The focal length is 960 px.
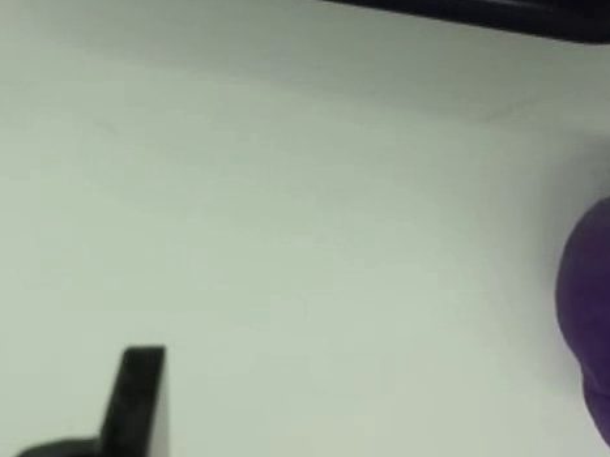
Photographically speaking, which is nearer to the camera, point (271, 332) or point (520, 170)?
point (520, 170)

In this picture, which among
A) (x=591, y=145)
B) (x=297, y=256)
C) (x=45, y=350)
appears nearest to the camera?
(x=591, y=145)

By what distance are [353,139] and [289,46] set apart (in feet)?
0.128

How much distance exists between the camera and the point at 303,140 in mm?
335

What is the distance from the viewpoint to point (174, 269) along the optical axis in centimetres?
35.1

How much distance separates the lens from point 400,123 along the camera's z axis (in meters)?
0.328

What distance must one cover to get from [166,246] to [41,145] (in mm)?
62

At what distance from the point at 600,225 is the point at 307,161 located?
4.07 inches

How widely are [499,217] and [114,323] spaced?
14.6cm

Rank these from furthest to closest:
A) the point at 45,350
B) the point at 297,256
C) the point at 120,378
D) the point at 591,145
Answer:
the point at 45,350, the point at 297,256, the point at 591,145, the point at 120,378

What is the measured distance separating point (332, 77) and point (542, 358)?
0.118 m

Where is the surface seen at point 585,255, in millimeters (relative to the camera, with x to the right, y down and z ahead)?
(77, 8, 272)

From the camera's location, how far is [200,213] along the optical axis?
0.346 meters

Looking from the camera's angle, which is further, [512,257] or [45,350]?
[45,350]

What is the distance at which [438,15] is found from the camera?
298 millimetres

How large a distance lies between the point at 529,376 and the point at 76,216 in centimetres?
17.3

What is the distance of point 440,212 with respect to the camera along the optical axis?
0.328 metres

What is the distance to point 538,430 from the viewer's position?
329 mm

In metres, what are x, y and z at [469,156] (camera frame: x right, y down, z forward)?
(0.054, -0.024, 0.324)

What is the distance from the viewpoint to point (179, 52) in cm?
34.1

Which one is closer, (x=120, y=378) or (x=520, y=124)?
(x=120, y=378)

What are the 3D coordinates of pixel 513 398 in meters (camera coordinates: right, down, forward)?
(0.070, 0.058, 0.330)

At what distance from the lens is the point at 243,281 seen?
13.60 inches
